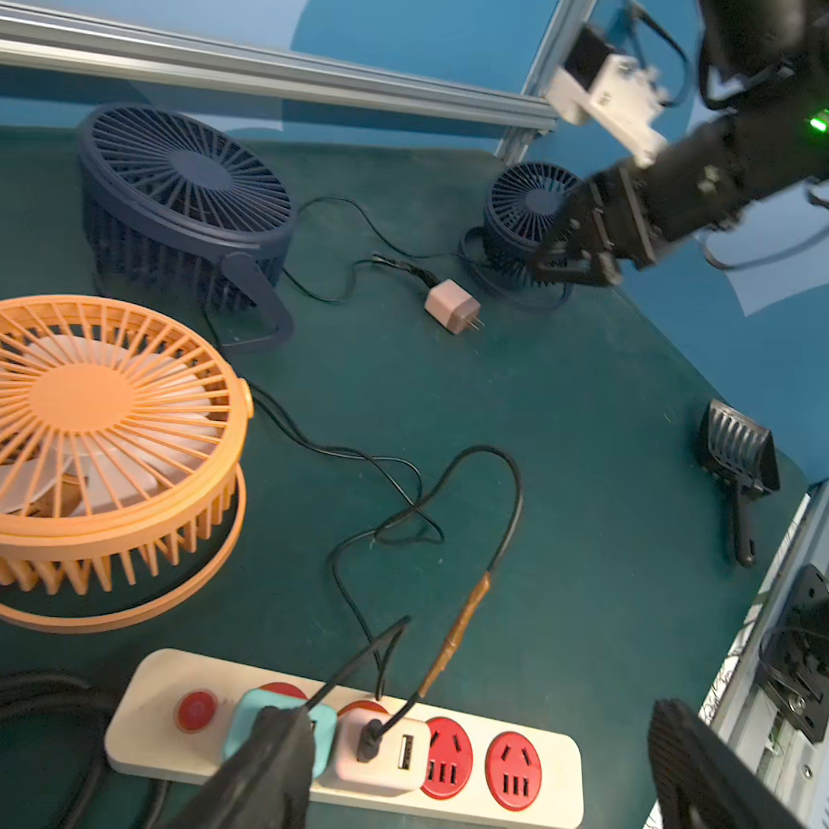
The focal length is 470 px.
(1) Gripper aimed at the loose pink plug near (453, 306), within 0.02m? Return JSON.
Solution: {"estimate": false}
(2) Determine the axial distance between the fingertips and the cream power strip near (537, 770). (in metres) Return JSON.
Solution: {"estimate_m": 0.099}
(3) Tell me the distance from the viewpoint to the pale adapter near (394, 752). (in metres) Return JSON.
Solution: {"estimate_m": 0.215}
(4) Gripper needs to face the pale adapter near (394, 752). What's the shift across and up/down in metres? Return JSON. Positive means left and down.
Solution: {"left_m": 0.040, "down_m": 0.130}
